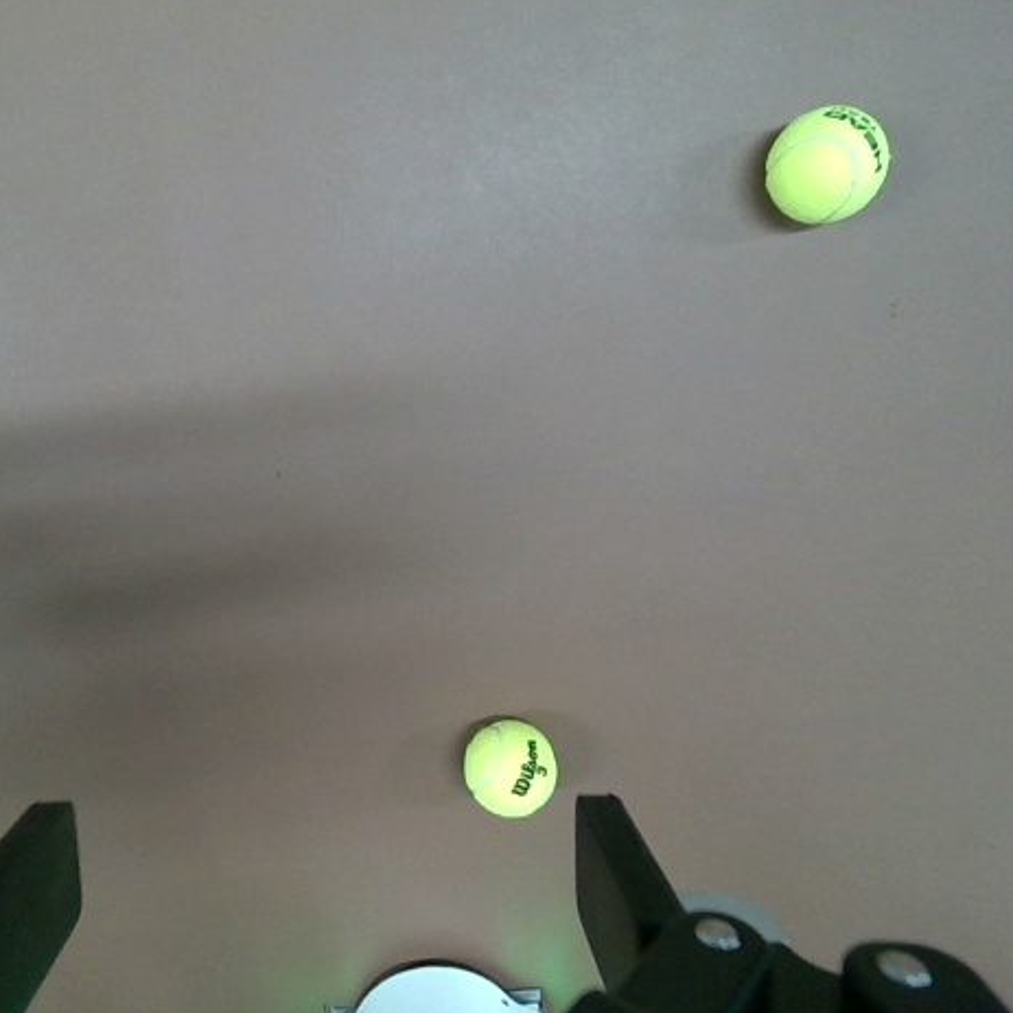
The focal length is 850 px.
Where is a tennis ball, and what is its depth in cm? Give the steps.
Location: (828, 165)
Opposite edges: (788, 125), (866, 203)
Apparent size = √((866 - 788)² + (203 - 125)²) = 110 px
Actual size ≈ 6.4 cm
Depth = focal length × actual size / apparent size = 850 × 6.4 / 110 = 49.5 cm
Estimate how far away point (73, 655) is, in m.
0.65
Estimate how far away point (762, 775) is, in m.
0.66
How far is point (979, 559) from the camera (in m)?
0.60
